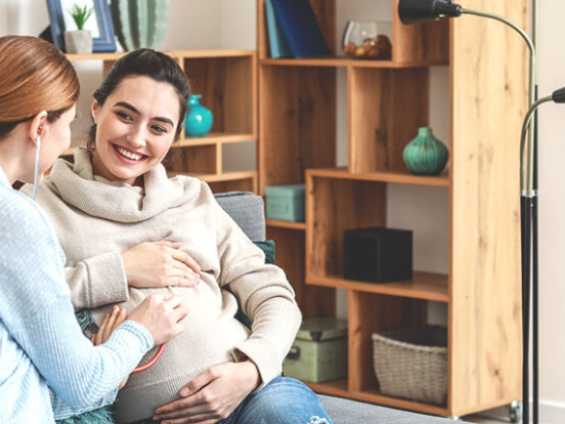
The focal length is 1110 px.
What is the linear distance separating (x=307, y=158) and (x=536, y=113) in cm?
110

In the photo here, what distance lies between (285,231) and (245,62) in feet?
2.22

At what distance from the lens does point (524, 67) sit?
12.4 ft

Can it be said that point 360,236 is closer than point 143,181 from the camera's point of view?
No

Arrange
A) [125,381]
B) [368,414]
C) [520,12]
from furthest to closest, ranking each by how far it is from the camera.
[520,12] → [368,414] → [125,381]

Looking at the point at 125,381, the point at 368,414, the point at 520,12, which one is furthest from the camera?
the point at 520,12

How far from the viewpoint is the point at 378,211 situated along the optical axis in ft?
14.1

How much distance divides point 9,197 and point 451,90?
215 cm

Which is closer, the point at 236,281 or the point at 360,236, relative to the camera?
the point at 236,281

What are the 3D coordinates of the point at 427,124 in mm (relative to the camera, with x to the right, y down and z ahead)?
(535, -323, 4122)

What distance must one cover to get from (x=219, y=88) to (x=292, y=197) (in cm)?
59

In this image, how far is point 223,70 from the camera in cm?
438

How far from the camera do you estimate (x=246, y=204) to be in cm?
265

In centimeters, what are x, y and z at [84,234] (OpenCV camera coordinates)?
(-40, 4, 224)

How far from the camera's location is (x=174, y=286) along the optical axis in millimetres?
2228

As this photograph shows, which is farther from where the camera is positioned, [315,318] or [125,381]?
[315,318]

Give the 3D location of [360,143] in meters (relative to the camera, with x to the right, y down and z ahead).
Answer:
(0.28, -0.24, 3.94)

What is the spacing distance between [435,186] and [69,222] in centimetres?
217

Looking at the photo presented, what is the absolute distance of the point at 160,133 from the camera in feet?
7.65

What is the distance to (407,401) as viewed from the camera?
3.83 metres

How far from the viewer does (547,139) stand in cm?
380

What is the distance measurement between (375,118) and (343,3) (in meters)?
0.59

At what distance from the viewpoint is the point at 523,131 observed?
3.25 metres
